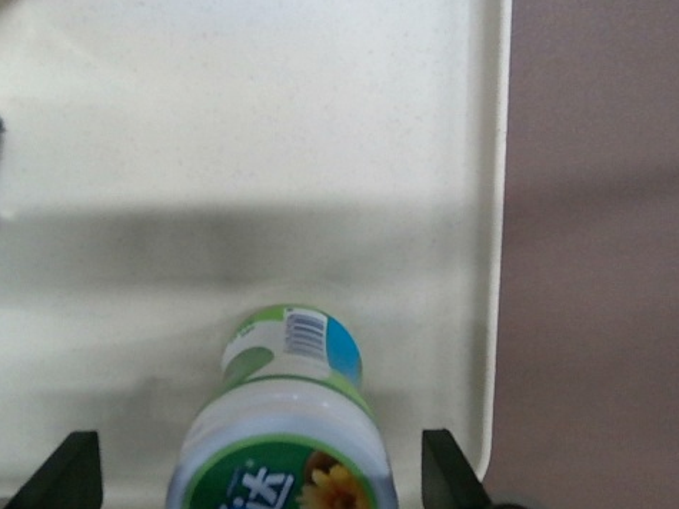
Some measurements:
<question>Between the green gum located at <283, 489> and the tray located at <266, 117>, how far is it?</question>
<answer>0.117 meters.</answer>
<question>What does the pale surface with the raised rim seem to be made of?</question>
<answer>Speckled, hard plastic</answer>
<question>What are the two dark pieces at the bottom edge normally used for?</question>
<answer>They look like gripper fingers, which are used for grasping and holding objects.</answer>
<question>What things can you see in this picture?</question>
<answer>There is a white and green labelled container, a pale tray, a brownish surface and two dark gripper fingers.</answer>
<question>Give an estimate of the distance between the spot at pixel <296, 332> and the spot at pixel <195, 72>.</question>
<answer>0.093 meters.</answer>
